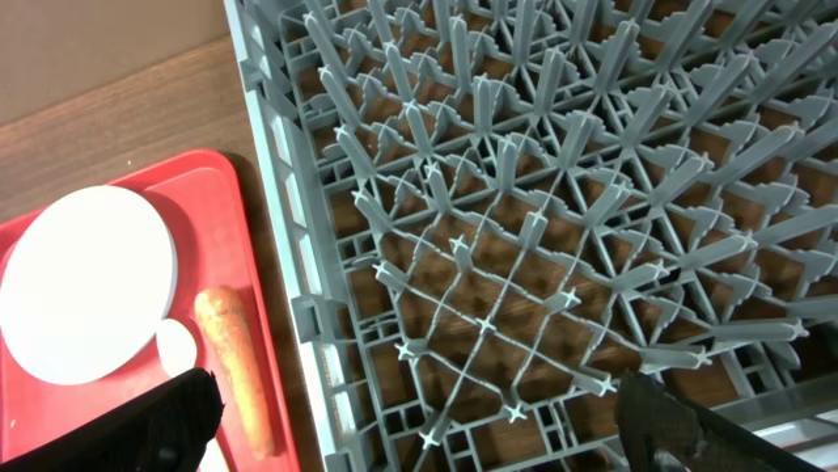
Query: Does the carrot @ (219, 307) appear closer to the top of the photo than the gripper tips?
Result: Yes
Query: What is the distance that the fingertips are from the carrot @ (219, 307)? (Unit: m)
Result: About 0.299m
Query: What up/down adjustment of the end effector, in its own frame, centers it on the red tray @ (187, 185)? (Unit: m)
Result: 0.058m down
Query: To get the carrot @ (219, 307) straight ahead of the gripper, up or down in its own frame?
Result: Down
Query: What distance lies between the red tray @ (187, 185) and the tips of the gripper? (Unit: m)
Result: About 0.403m
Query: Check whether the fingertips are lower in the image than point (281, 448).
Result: No
